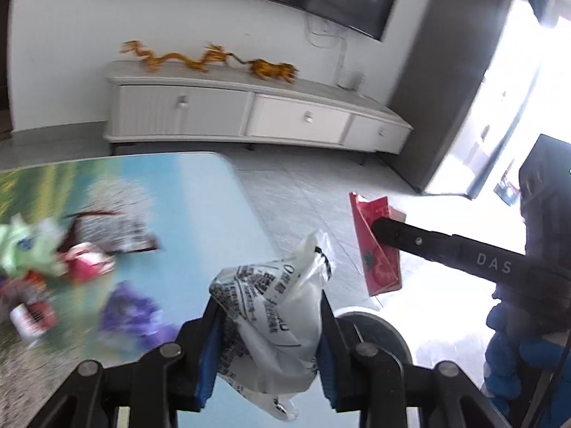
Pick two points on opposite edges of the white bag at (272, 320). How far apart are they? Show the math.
Physical span ≈ 3.4 cm
Edge pixels: (227, 314), (321, 328)
Span in pixels = √((321 - 227)² + (328 - 314)²) = 95 px
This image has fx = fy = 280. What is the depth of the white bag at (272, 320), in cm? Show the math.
Depth = focal length × physical span / span in pixels = 280 × 3.4 / 95 = 10.0 cm
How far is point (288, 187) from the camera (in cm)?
135.1
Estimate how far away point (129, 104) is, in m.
0.97
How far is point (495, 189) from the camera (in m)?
2.69
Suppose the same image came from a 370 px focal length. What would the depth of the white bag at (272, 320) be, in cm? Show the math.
Depth = focal length × physical span / span in pixels = 370 × 3.4 / 95 = 13.2 cm
